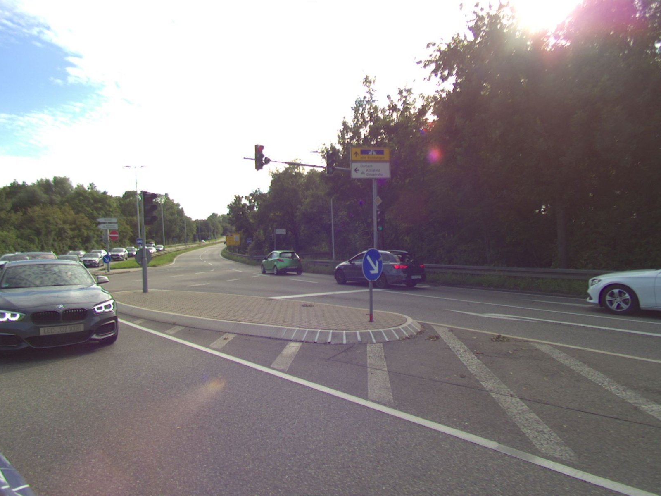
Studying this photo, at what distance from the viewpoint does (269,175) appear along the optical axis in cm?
4495

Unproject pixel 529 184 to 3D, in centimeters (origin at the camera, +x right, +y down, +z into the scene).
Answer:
(797, -248, 1687)

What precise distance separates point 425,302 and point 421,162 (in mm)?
12729

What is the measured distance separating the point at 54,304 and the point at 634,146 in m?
15.8

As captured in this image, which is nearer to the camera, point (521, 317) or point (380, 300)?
point (521, 317)

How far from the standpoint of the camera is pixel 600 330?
290 inches

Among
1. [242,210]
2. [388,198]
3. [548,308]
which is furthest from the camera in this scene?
[242,210]

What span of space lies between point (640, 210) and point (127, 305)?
17.3 m

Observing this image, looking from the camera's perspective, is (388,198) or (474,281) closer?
(474,281)

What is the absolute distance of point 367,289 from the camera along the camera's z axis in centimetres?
1557

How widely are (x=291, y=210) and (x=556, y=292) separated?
30.8 metres

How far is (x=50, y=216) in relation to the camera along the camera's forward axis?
6508 cm

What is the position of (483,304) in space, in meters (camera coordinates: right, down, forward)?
(4.00, 1.44, 11.01)

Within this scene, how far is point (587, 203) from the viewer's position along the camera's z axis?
1693 centimetres

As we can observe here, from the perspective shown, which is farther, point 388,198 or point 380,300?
point 388,198

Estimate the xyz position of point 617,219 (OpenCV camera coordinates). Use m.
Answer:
(10.57, -1.03, 15.69)

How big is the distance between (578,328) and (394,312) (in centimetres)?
329

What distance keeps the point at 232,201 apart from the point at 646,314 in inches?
2191

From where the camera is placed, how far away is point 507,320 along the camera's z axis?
8488mm

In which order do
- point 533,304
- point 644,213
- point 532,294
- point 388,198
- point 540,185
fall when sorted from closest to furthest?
point 533,304 < point 532,294 < point 644,213 < point 540,185 < point 388,198

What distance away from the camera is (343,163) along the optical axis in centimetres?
2547

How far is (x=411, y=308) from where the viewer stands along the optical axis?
10272 millimetres

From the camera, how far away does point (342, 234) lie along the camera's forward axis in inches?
1288
